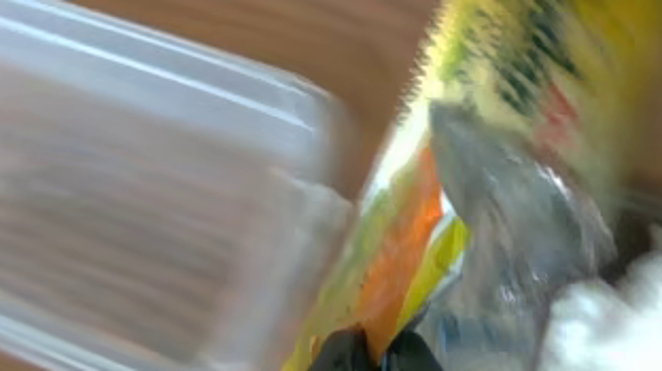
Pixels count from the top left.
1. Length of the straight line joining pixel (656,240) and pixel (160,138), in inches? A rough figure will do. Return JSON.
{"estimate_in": 10}
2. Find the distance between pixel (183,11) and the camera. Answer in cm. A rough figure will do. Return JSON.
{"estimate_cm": 41}
